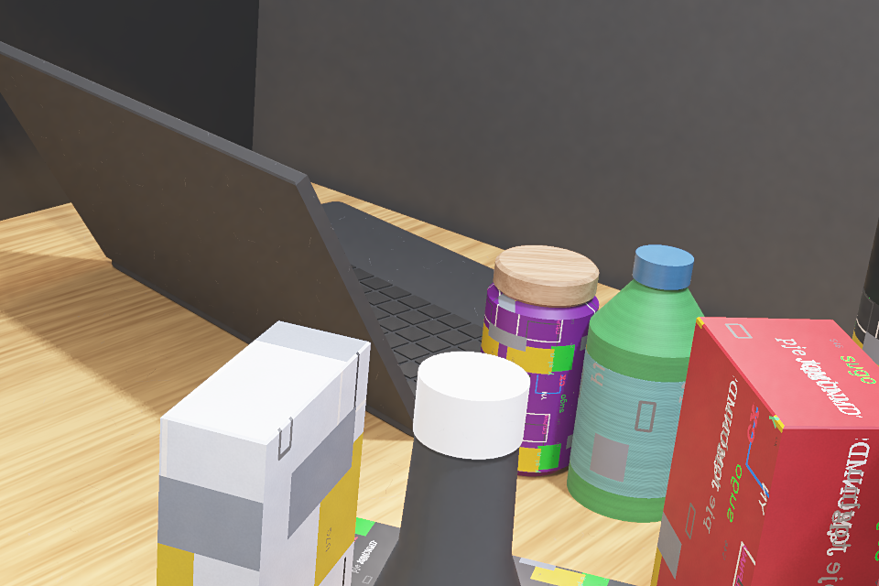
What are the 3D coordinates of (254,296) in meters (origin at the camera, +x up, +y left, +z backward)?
(-0.002, 0.109, -0.875)

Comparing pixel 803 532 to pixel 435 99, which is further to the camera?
pixel 435 99

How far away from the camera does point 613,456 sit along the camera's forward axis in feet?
2.546

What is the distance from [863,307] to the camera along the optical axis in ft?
2.334

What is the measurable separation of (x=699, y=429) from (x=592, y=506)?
209 millimetres

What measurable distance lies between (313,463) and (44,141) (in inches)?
20.71

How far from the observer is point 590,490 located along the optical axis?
79.1 centimetres

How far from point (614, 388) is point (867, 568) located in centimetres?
23.6

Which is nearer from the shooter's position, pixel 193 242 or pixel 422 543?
pixel 422 543

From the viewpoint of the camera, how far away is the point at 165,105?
1.205 m

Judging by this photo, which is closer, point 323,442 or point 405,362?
point 323,442

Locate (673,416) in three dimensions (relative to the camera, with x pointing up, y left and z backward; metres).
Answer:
(-0.063, -0.120, -0.765)

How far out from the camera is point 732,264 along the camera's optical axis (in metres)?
1.044

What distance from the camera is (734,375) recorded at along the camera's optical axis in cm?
55.8

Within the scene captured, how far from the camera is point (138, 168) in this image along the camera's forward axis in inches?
33.70

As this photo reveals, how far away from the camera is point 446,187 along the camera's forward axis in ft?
3.881

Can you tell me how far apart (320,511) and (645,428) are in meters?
0.296
